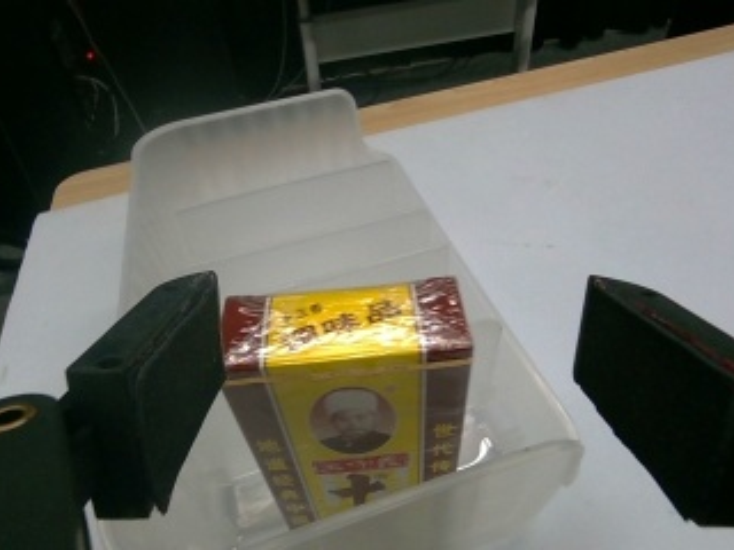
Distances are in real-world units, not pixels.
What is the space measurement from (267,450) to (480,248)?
0.22 meters

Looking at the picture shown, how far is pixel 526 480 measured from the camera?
0.15 meters

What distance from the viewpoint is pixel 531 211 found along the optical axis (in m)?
0.34

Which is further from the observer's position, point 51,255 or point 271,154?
point 51,255

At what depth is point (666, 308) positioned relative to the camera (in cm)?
8.4

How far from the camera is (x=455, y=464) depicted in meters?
0.15

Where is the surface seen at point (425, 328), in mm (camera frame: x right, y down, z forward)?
(13, 13, 116)

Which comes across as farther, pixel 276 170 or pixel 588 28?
pixel 588 28

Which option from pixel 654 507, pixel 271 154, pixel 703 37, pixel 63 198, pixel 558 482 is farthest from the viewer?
pixel 703 37

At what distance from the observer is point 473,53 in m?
1.86

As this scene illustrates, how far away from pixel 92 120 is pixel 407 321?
1678 mm

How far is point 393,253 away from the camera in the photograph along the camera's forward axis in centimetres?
25.0

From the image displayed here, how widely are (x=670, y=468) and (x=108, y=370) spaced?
0.08m

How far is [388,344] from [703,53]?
0.58m

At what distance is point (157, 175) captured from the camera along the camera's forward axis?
26.5cm

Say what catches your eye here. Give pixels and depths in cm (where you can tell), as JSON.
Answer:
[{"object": "small box", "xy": [354, 397], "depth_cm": 12.2}, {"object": "long frosted plastic bin", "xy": [324, 230]}]

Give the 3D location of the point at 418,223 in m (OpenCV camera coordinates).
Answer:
(0.026, -0.026, 0.250)

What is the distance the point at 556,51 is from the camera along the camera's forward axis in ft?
6.64
